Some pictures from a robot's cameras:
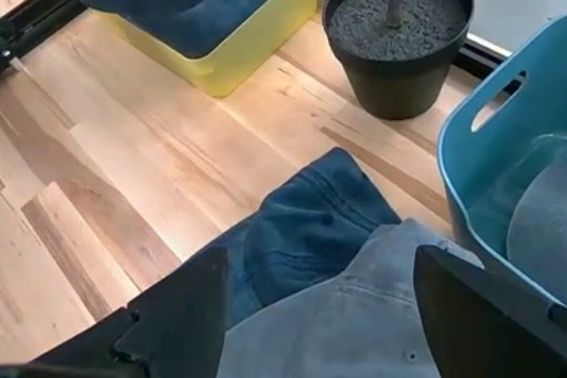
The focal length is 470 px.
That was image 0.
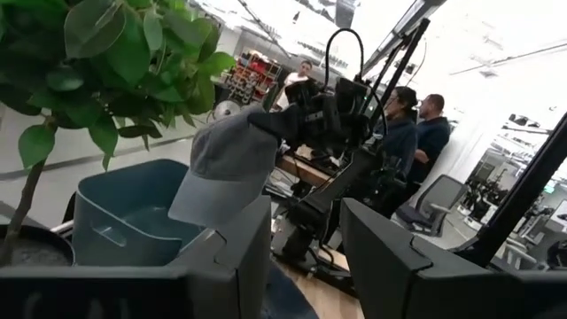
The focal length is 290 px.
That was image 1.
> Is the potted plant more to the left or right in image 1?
Left
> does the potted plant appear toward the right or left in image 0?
Right
